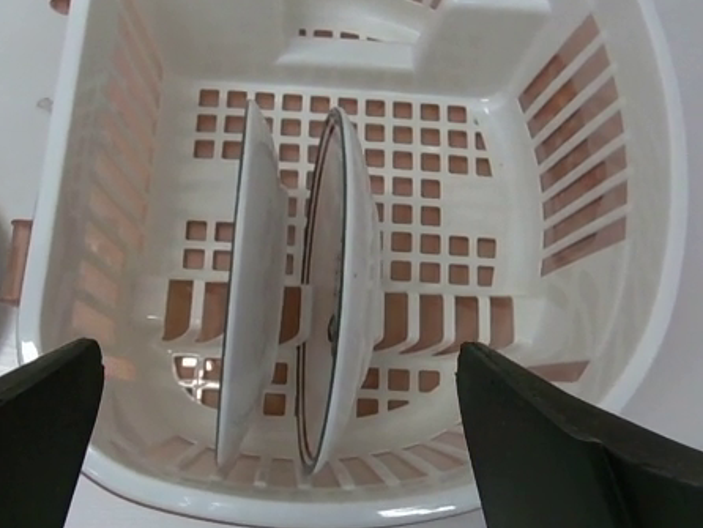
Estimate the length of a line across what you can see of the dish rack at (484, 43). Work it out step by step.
Real size: about 32.3 cm
Edge pixels: (35, 215), (684, 215)
Size in pixels = 684 - 35 = 649 px
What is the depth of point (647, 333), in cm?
29.6
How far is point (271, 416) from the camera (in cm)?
43.1
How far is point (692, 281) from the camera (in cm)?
47.7
